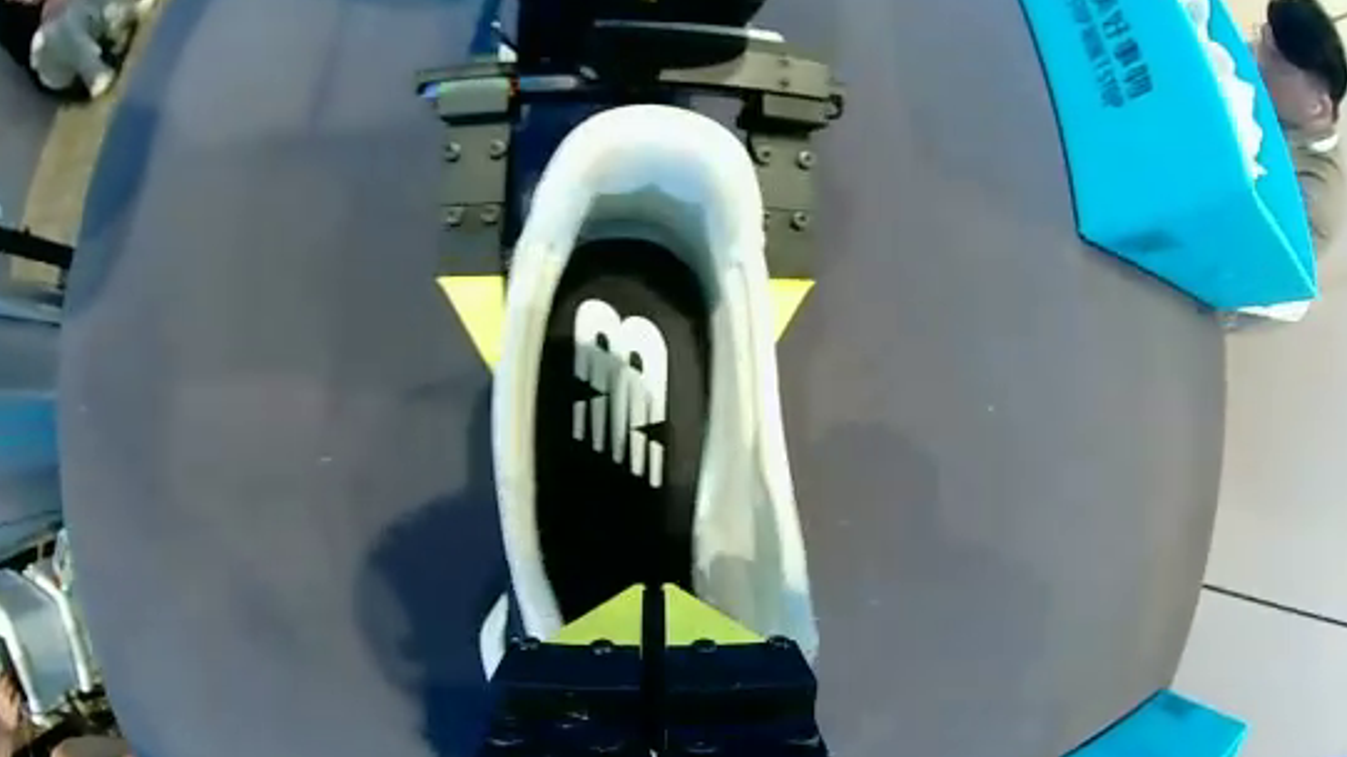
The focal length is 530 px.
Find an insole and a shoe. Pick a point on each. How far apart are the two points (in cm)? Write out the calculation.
Insole: pixel (623, 379), depth ≈ 16.9 cm
Shoe: pixel (638, 437), depth ≈ 17.1 cm
Difference in the image plane ≈ 1.9 cm
Depth difference = 17.1 − 16.9 = 0.2 cm
Distance = √(difference in the image plane² + depth difference²) = √(1.9² + 0.2²) = 1.9 cm
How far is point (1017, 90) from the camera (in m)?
0.24
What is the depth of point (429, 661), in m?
0.20
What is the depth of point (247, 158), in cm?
17.9
